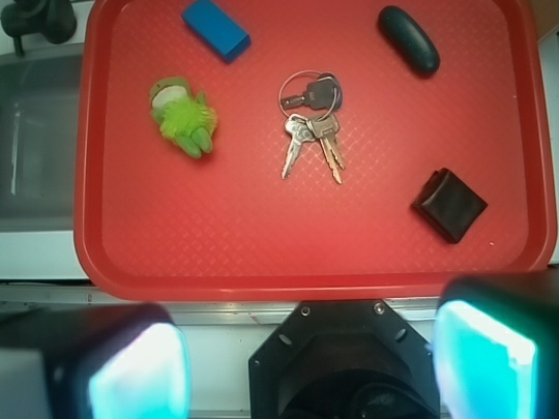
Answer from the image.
Need the pickle at (409, 41)'s length. I need it in centimeters. 7.2 centimetres
How wide does the hand have to open to take the pickle at (409, 41)? I need it in centimeters. 2.7 centimetres
